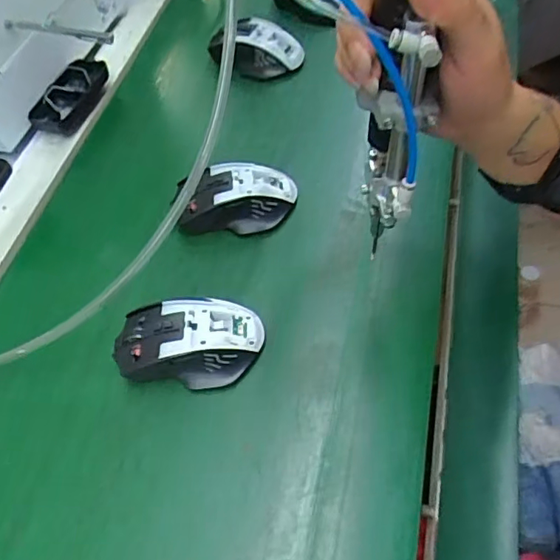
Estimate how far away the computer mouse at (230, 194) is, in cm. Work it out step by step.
Edges: (190, 199), (296, 202)
Real span: about 10.1 cm
Apparent span = sqrt((296 - 190)^2 + (202 - 199)^2) = 106 px
Focal length: about 540 px
Depth = focal length * real span / apparent span = 540 * 10.1 / 106 = 51.5 cm
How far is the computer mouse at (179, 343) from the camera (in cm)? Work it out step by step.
Edges: (118, 333), (260, 354)
Real span: about 11.4 cm
Apparent span = sqrt((260 - 118)^2 + (354 - 333)^2) = 144 px
Depth = focal length * real span / apparent span = 540 * 11.4 / 144 = 42.8 cm
